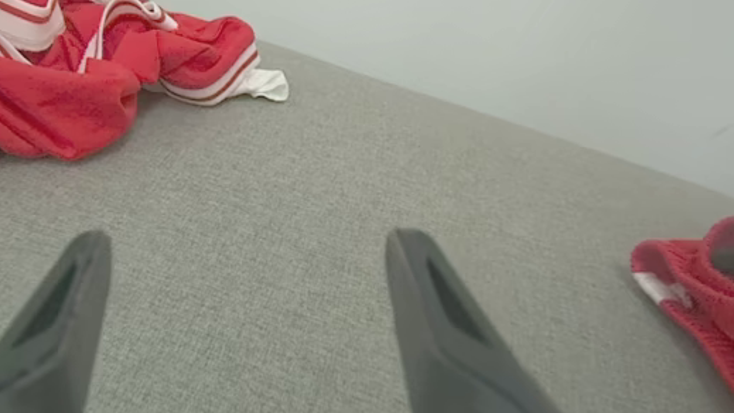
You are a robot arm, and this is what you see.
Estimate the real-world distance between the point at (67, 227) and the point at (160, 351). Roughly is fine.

3 inches

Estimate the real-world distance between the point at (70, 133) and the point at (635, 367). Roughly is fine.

10 inches

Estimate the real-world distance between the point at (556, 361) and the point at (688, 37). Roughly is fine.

18 inches

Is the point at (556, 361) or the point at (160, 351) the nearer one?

the point at (160, 351)

